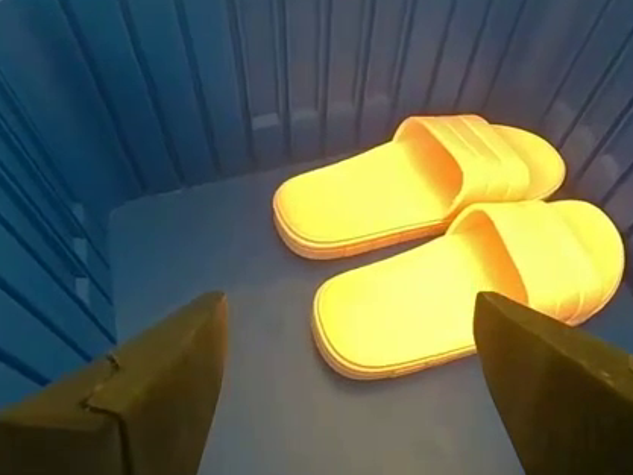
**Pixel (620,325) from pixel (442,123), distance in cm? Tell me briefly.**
Straight-line distance, pixel (620,325) to pixel (442,123): 21.4 cm.

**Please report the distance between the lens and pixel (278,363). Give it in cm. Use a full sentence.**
The camera sees pixel (278,363) at a depth of 35.7 cm.

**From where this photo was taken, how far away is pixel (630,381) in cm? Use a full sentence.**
The distance between the lens and pixel (630,381) is 6.6 cm.

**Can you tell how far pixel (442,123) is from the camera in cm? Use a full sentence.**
The distance between the lens and pixel (442,123) is 42.2 cm.

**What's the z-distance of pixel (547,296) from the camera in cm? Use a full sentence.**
In this image, the depth of pixel (547,296) is roughly 33.9 cm.

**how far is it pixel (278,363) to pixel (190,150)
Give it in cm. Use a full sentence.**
From pixel (278,363) to pixel (190,150) it is 18.5 cm.

